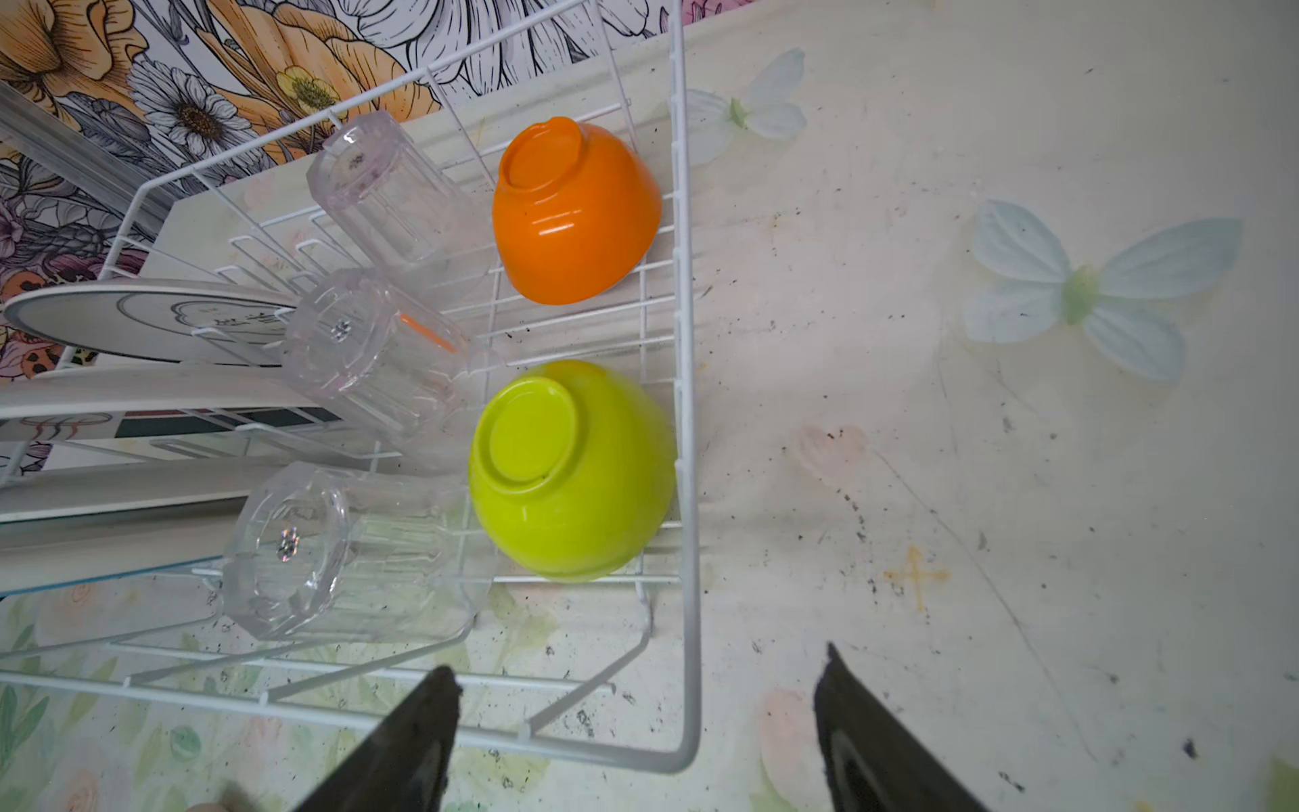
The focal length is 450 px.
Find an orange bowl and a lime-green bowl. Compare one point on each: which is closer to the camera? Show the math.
Orange bowl: at (579, 201), depth ≈ 25.1 cm
Lime-green bowl: at (575, 446), depth ≈ 18.1 cm
Comparison: 18.1 < 25.1
Answer: lime-green bowl
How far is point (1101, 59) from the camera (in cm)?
26.1
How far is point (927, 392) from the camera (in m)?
0.233
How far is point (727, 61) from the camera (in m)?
0.360
